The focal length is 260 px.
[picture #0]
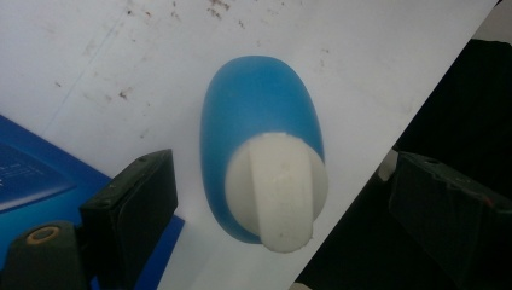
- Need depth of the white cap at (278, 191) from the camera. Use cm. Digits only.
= 7.1
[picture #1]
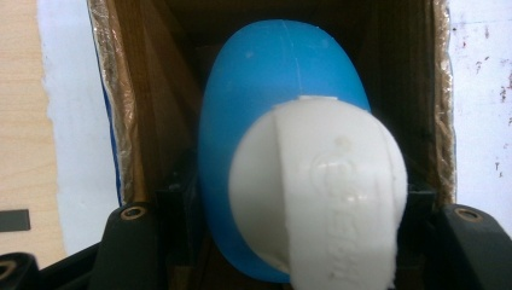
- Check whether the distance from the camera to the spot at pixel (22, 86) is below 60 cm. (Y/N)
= Y
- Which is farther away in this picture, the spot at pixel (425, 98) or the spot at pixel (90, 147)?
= spot at pixel (90, 147)
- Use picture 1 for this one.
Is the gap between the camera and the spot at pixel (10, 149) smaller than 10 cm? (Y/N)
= N
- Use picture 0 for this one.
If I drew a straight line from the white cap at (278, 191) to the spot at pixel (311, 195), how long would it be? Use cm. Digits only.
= 0.9
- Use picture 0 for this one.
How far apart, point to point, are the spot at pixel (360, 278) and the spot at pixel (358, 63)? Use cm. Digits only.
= 29.5
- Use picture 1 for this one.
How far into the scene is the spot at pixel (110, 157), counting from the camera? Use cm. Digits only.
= 24.3
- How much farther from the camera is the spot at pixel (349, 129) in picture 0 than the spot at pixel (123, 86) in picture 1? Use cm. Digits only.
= 20.6
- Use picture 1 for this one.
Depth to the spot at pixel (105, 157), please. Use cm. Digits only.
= 24.2
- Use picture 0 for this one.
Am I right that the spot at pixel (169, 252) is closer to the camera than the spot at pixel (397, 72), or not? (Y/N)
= Y
